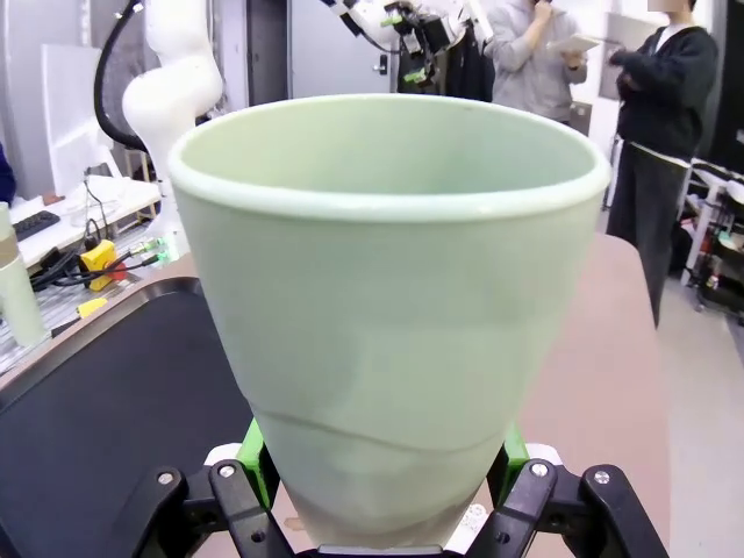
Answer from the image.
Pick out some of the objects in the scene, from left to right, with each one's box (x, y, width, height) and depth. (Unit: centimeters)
black tray: [0, 278, 252, 280], 33.1 cm
light green bottle: [0, 202, 46, 144], 53.9 cm
black keyboard: [13, 210, 47, 32], 85.5 cm
yellow tool: [77, 298, 31, 21], 61.3 cm
yellow tool: [80, 239, 37, 53], 71.5 cm
white tablet: [548, 34, 53, 19], 128.8 cm

